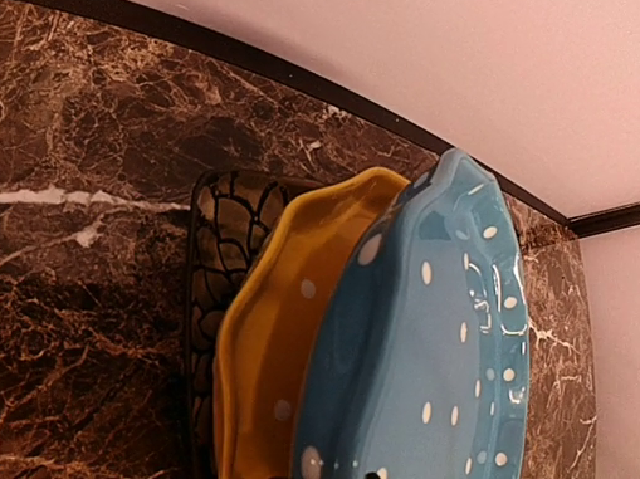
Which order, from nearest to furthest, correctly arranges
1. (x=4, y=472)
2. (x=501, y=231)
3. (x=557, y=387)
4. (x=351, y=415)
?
(x=351, y=415)
(x=4, y=472)
(x=501, y=231)
(x=557, y=387)

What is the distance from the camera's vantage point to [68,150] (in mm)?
136

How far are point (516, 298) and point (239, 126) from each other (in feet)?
0.509

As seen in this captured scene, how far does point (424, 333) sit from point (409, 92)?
215 mm

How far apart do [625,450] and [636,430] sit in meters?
0.039

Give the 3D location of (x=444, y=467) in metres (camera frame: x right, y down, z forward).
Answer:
(0.047, 0.084, 0.141)

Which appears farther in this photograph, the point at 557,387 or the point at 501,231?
the point at 557,387

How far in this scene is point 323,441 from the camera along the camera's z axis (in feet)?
0.237

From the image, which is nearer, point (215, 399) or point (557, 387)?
point (215, 399)

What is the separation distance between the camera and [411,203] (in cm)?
9.6

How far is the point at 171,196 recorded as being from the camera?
162 mm

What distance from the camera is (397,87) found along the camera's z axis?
0.947ft

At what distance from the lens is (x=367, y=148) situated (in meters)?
0.257

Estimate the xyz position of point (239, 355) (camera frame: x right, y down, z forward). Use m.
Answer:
(-0.024, 0.034, 0.124)

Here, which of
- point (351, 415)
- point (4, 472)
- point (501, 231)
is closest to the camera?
point (351, 415)

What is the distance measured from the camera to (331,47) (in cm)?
24.2

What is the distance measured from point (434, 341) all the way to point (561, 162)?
0.391m

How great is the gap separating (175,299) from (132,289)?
0.017m

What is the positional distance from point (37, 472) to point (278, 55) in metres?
0.234

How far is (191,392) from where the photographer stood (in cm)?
12.6

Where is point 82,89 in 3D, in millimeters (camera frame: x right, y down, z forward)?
(-92, -59, 143)

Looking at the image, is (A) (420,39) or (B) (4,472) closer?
(B) (4,472)

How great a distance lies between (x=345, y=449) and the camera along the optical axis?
0.070 metres
